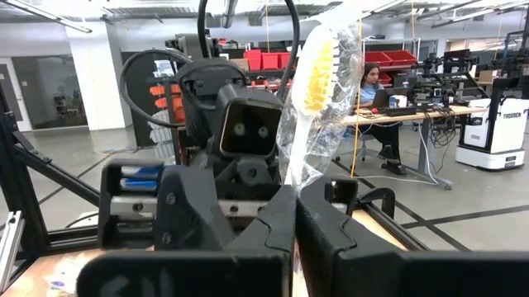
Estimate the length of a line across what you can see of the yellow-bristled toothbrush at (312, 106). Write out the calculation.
Real size ≈ 1.3 cm
Endpoints: (291, 101), (325, 109)
Size in the image = √((325 - 291)² + (109 - 101)²) = 35 px
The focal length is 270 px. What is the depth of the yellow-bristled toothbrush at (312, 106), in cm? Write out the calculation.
Depth = focal length × real size / size in the image = 270 × 1.3 / 35 = 10.0 cm
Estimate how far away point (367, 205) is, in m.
0.638
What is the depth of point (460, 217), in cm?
208.7
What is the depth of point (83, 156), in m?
3.839
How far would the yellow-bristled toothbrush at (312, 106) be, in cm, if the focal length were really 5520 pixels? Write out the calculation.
Depth = focal length × real size / size in the image = 5520 × 1.3 / 35 = 205.0 cm
